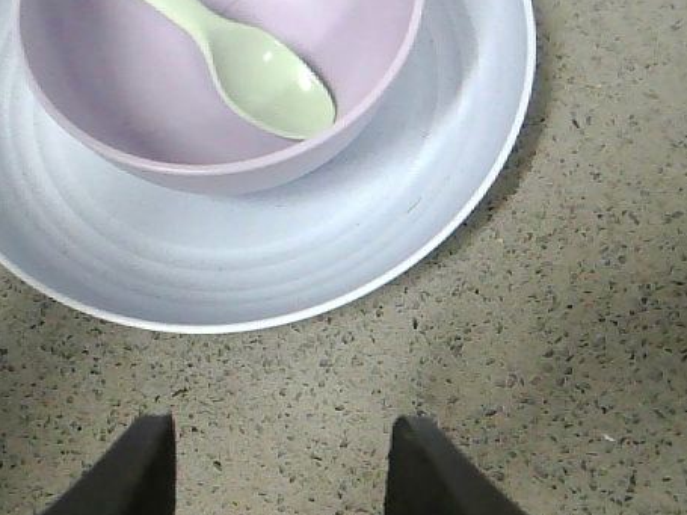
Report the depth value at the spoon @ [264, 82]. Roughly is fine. roughly 28cm
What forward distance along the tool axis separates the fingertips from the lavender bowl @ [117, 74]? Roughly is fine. roughly 18cm
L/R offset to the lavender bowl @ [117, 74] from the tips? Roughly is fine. 6cm left
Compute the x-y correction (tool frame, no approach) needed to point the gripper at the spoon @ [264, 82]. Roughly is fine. 1cm left and 4cm up
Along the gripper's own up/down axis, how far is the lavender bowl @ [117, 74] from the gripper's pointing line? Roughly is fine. 4cm up
